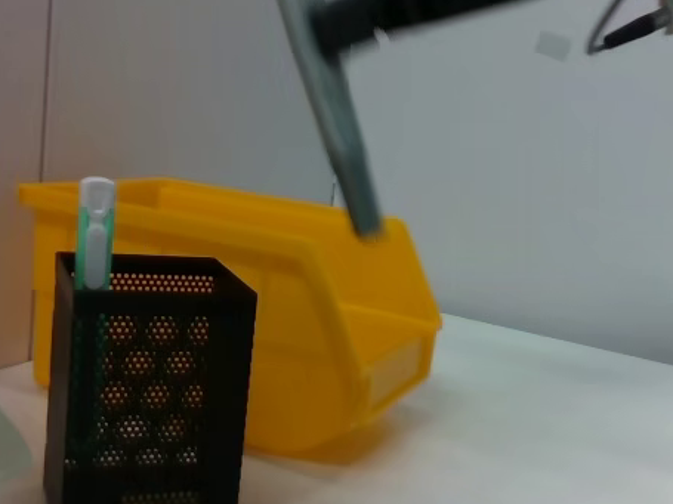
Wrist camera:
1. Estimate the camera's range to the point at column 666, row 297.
0.814 metres
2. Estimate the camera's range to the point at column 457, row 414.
0.581 metres
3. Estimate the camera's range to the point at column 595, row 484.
0.493 metres
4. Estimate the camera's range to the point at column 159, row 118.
0.654 metres
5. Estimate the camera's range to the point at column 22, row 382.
0.544 metres
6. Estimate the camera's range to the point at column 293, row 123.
0.826 metres
